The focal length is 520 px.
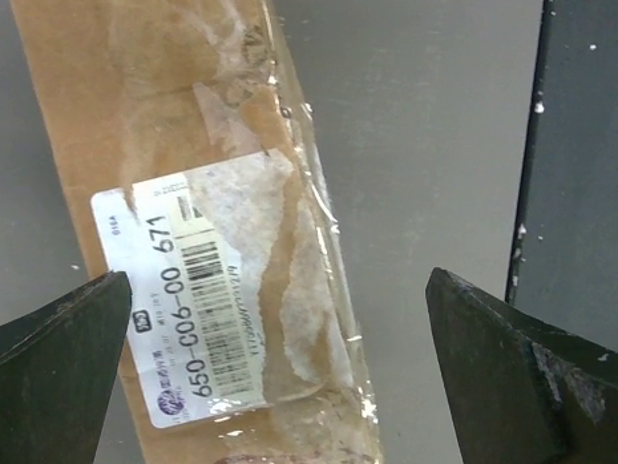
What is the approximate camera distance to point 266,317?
0.508 feet

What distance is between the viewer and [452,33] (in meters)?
0.224

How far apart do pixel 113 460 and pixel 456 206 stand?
0.193 m

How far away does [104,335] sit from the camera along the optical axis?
127 millimetres

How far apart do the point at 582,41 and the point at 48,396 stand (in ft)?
0.788

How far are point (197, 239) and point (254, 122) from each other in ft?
0.124

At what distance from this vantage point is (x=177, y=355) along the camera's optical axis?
155 mm

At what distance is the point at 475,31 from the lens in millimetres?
224

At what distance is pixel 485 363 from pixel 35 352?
88 mm

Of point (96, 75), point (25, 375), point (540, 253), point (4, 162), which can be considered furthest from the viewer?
point (540, 253)

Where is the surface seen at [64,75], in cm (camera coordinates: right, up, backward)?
(-7.1, 4.5, -14.4)

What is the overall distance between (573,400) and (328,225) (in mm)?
89

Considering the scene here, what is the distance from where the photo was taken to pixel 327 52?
0.220 meters

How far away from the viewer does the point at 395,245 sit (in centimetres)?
23.3

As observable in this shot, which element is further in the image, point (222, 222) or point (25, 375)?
point (222, 222)

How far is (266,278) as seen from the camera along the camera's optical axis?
0.154m

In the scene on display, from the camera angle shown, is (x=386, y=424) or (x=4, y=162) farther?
(x=386, y=424)

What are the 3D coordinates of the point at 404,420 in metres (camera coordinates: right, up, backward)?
(0.043, -0.086, -0.243)

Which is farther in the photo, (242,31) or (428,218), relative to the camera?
(428,218)

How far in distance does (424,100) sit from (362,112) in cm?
2.7

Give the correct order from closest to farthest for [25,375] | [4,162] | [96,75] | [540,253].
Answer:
[25,375], [96,75], [4,162], [540,253]

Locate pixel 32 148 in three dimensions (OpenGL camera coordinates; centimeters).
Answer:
(-11.9, 3.6, -21.5)

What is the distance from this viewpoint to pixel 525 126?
0.231 meters
